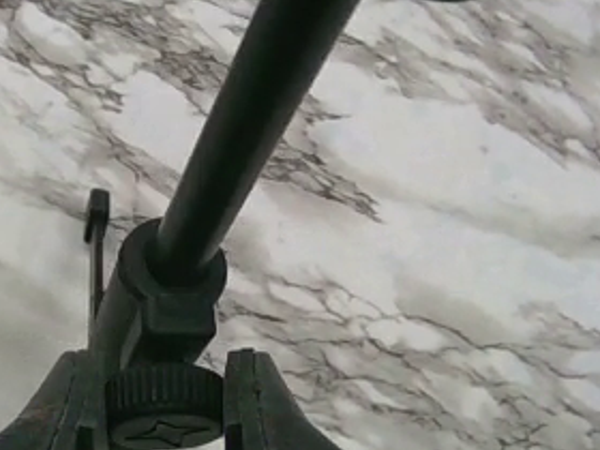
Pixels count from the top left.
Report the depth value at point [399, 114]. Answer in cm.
41.8 cm

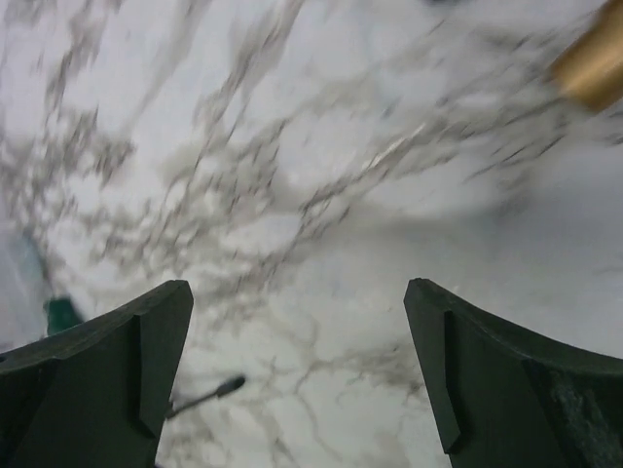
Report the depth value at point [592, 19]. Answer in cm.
14.1 cm

